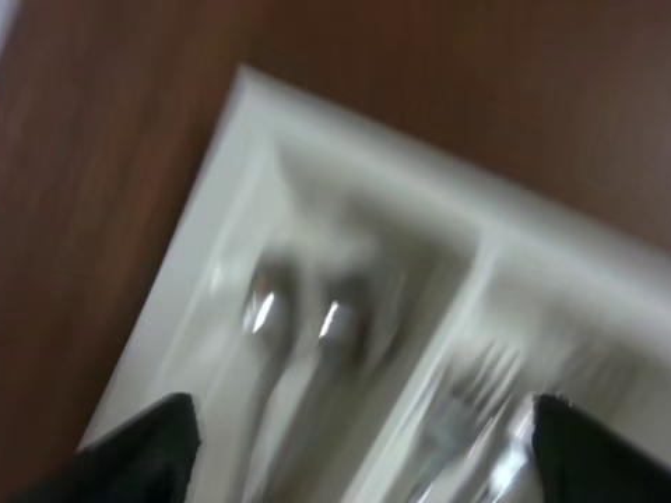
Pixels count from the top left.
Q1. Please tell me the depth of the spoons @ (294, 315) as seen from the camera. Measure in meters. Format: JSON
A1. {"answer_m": 0.236}

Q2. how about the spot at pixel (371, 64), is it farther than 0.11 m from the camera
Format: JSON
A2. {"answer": true}

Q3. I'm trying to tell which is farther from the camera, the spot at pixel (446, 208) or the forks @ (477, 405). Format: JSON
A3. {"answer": "forks @ (477, 405)"}

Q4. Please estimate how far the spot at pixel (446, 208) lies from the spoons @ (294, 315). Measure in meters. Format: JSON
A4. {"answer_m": 0.104}

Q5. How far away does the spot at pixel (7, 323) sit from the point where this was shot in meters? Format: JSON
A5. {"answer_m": 0.290}

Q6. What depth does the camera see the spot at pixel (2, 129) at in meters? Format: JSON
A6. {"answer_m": 0.284}

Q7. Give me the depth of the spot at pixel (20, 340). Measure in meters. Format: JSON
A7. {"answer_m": 0.288}

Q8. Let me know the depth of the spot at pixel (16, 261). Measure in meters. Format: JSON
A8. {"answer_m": 0.286}

